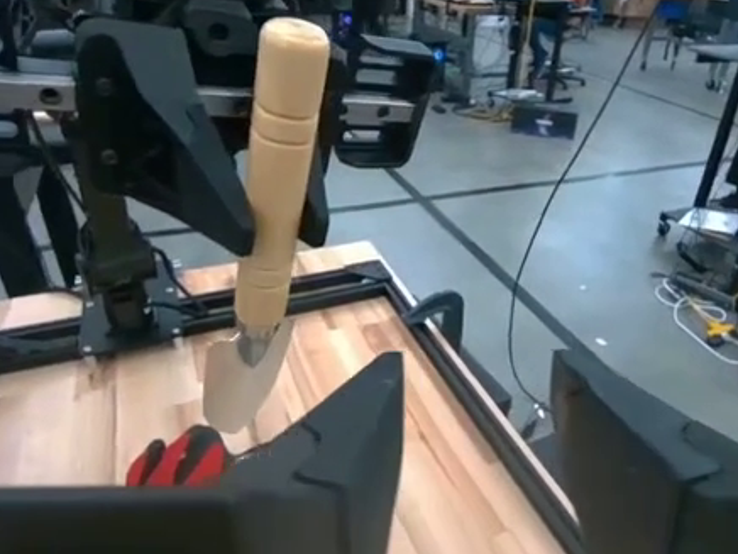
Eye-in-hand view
Quick sanity check: is the wooden handle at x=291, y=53 closer than 40 mm to the end effector tips?
A. Yes B. No
=> B. No
